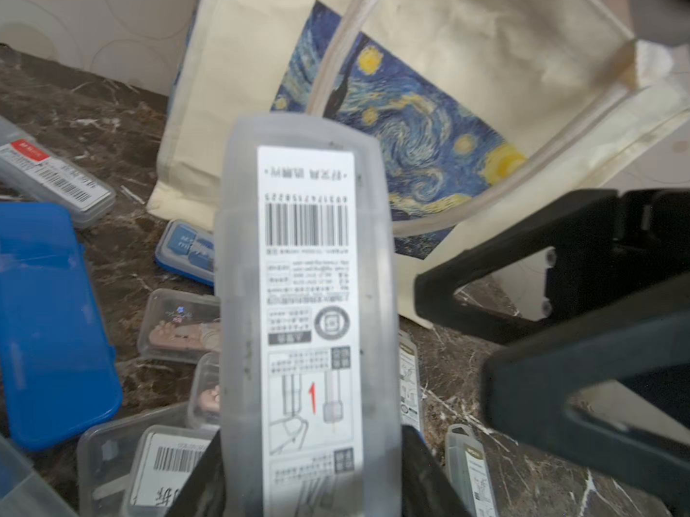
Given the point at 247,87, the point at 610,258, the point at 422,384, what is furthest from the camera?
the point at 422,384

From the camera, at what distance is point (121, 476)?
6.52 inches

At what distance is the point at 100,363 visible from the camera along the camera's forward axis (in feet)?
0.596

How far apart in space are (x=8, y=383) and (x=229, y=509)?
174 mm

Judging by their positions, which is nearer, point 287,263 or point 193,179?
point 287,263

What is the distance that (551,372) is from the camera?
0.071 metres

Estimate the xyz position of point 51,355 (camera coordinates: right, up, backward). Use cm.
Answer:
(-16.8, -5.2, -16.9)

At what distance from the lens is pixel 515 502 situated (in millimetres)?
342

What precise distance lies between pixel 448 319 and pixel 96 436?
0.194 meters

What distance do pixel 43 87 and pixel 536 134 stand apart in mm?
457

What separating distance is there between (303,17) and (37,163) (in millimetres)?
228

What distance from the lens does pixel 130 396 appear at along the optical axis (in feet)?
0.641

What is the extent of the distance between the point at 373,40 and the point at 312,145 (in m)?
0.190

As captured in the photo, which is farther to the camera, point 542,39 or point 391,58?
point 391,58

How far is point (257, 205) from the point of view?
0.236 ft

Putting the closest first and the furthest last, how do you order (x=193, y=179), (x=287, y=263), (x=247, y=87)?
(x=287, y=263)
(x=247, y=87)
(x=193, y=179)

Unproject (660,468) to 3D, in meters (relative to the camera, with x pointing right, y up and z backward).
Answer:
(0.064, -0.040, -0.073)

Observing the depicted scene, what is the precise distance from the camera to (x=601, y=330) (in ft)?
0.230

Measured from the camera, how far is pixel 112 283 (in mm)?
231

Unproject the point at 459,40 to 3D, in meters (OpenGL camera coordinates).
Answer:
(0.071, 0.130, -0.216)

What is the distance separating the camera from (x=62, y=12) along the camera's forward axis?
33.6cm

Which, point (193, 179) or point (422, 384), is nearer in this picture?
point (193, 179)

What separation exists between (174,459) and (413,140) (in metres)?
0.271
